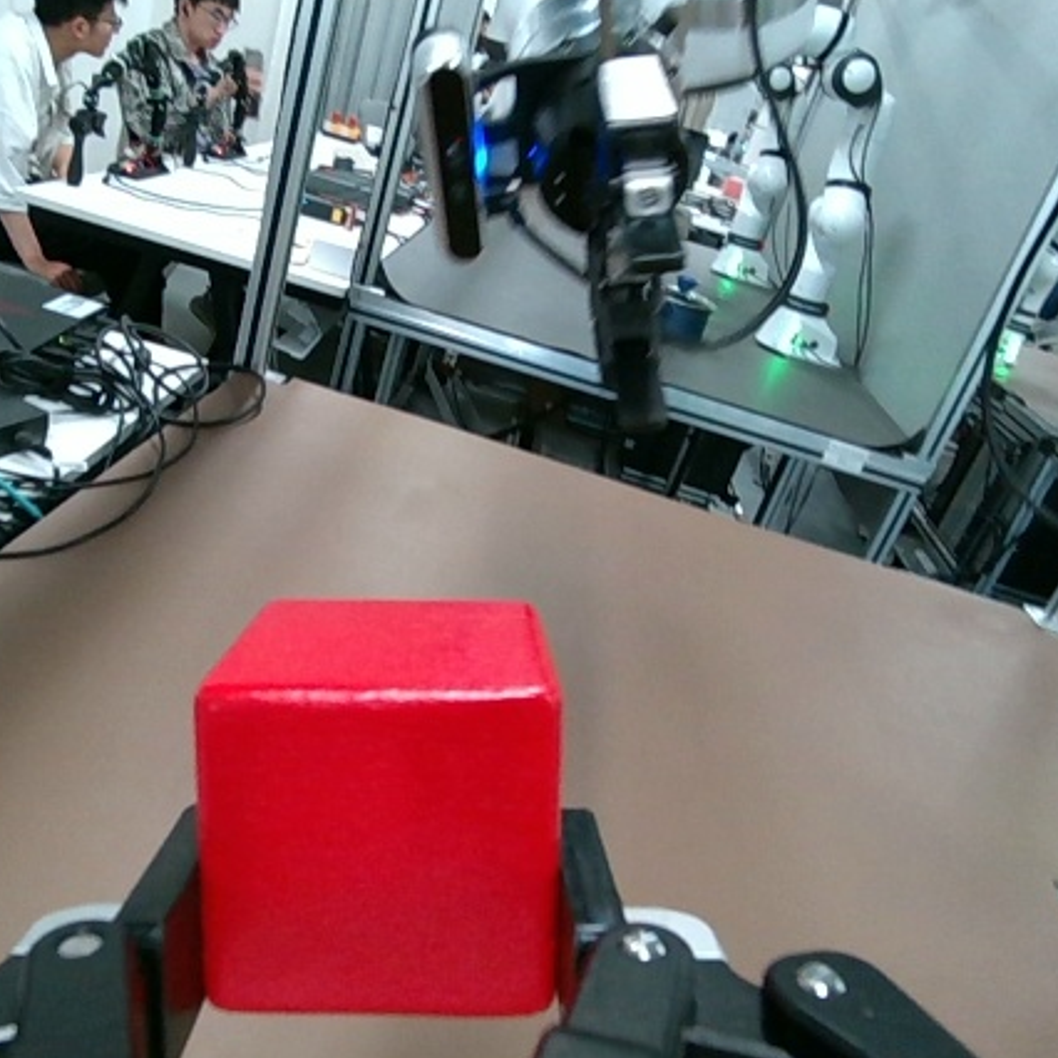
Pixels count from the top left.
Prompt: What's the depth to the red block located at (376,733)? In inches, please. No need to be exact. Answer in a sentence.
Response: Along the camera's viewing axis, the red block located at (376,733) is 5 in out.

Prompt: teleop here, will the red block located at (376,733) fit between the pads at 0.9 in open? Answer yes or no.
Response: No

